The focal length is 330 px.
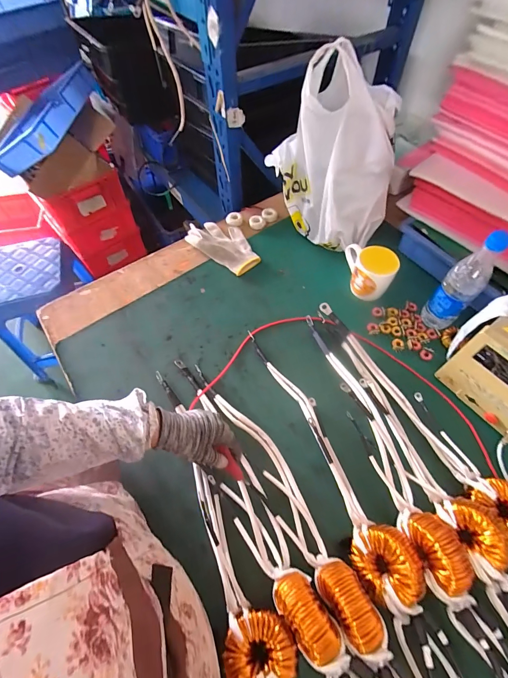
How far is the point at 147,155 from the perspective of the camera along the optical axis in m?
1.270

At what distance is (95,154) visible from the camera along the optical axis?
1.205 m

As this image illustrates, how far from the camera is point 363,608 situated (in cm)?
38.3

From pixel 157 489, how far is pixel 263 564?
214 millimetres

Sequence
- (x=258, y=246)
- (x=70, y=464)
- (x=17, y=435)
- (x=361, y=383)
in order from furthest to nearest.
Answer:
(x=258, y=246) → (x=361, y=383) → (x=70, y=464) → (x=17, y=435)

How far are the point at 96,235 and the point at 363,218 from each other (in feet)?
3.794

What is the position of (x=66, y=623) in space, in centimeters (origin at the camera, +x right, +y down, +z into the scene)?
(-10.4, 15.8, 18.1)

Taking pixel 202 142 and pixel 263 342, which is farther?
pixel 202 142

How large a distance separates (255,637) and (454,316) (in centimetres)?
63.1

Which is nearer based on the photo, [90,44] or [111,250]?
[90,44]

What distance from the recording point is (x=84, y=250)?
4.709 feet

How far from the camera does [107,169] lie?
121.8cm

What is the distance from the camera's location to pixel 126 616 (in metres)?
0.225

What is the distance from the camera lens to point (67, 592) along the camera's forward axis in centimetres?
19.0

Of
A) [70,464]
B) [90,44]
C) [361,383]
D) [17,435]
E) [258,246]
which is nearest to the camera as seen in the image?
[17,435]

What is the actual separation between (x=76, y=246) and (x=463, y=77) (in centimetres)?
140.5

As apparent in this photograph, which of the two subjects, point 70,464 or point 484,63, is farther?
point 484,63

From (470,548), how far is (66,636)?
0.495 m

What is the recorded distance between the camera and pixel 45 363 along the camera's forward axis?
1.306m

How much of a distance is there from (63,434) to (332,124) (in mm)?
657

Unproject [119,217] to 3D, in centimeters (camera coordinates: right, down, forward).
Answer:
(-56.8, -51.1, 137.5)

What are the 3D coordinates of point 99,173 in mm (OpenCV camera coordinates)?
(-576, -619, 1216)

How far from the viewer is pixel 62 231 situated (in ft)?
4.336
